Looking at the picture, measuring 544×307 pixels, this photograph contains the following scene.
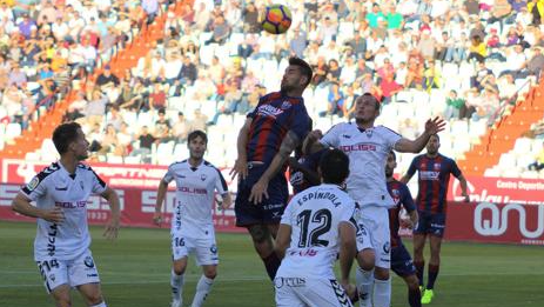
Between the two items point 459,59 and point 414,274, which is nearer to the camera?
point 414,274

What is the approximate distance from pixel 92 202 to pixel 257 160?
25.6 metres

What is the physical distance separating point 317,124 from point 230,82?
12.7ft

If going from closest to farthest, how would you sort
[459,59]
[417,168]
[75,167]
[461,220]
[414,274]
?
[75,167], [414,274], [417,168], [461,220], [459,59]

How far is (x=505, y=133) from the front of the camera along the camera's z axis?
37.9 meters

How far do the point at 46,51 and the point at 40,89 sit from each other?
155 cm

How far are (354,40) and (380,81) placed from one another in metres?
2.25

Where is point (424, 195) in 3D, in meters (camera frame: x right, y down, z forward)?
(2.26, 0.62, 20.66)

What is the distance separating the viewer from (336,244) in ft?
33.3

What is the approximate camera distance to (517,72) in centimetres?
3887

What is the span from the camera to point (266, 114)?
13.0 meters

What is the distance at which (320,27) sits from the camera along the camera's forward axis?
42493 mm

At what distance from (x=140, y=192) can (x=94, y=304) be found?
2644 cm

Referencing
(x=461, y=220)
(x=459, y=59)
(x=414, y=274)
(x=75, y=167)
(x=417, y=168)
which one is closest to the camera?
(x=75, y=167)

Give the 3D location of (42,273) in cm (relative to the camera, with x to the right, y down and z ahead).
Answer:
(-187, 98, 1148)

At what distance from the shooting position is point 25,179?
41561mm

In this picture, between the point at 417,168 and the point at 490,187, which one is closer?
the point at 417,168

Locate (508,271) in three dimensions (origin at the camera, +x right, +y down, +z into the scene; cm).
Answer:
(411, 204, 2431)

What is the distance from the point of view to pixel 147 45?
151ft

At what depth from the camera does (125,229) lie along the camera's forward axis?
118 ft

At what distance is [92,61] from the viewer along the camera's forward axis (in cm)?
4585

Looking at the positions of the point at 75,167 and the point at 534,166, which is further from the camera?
the point at 534,166

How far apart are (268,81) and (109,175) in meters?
5.50
